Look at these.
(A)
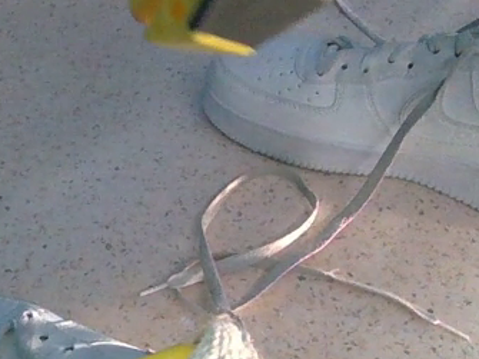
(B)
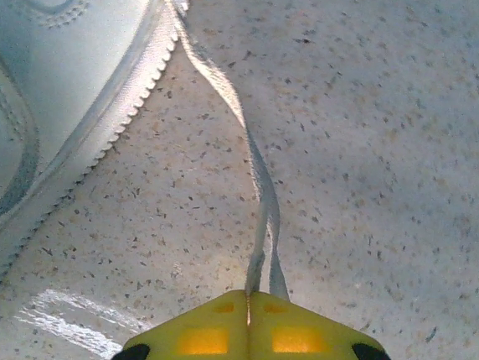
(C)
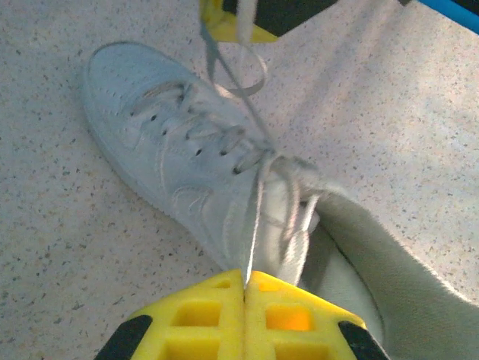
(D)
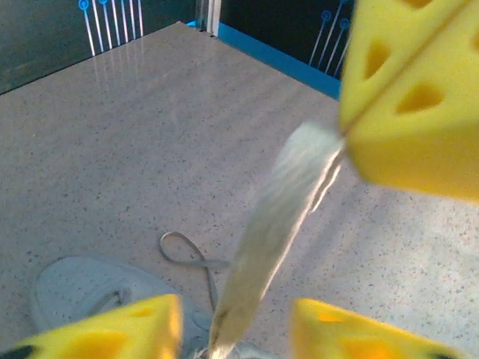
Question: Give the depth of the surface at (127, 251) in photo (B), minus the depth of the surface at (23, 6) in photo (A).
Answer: -33.9 cm

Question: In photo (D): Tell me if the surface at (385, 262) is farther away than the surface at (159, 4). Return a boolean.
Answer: false

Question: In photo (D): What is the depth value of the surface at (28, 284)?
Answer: 31.8 cm

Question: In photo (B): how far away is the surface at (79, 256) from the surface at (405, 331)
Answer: 15.9 cm

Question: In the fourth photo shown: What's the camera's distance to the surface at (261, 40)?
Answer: 73.0 cm

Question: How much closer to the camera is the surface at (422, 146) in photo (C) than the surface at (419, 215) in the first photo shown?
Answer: 6.8 cm

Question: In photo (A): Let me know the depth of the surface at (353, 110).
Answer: 34.9 cm

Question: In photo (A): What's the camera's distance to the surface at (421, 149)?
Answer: 35.5 cm

